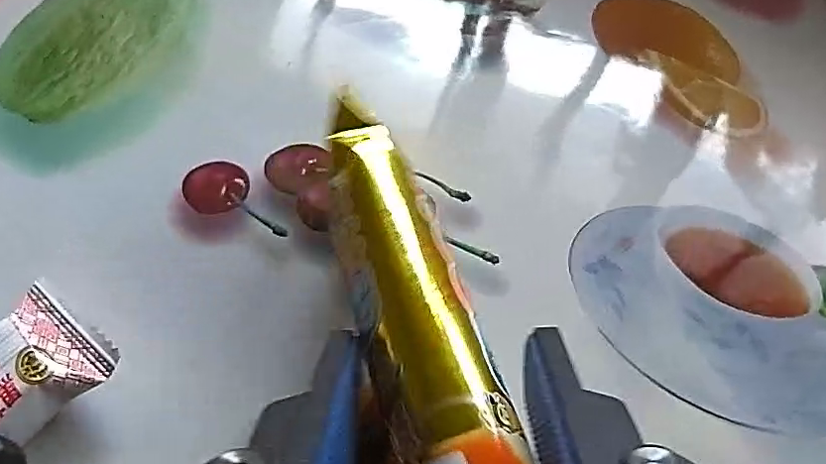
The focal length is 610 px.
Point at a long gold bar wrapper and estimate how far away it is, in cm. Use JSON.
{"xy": [464, 461], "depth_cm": 9.0}
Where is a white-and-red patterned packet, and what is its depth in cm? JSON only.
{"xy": [40, 358], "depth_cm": 10.9}
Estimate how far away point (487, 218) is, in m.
0.17
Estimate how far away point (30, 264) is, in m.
0.14
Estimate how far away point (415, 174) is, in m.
0.17
